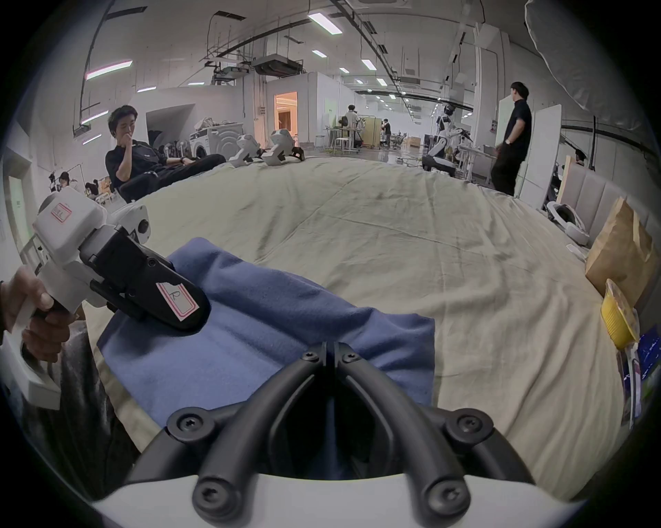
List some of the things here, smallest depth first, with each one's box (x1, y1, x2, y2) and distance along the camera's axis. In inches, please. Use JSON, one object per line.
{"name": "blue cloth", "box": [98, 238, 434, 427], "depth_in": 5.5}
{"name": "white chair", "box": [333, 137, 349, 155], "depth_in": 189.4}

